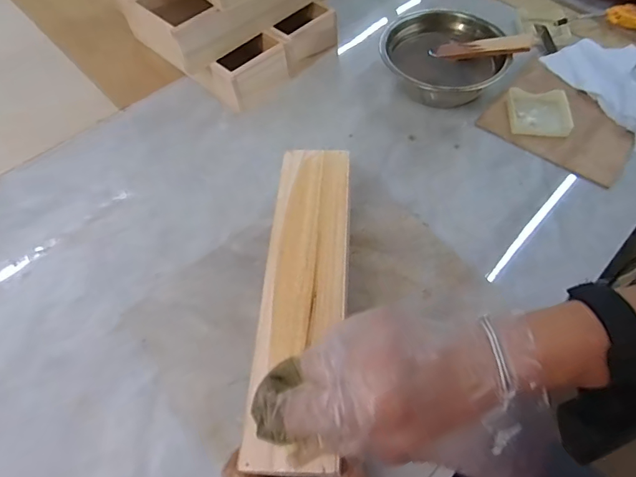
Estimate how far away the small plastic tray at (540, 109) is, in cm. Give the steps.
Edge pixels: (507, 112), (571, 112)
True size ≈ 8.5 cm
Size in the image = 571 - 507 = 64 px
Focal length ≈ 450 px
Depth = focal length × true size / size in the image = 450 × 8.5 / 64 = 59.8 cm
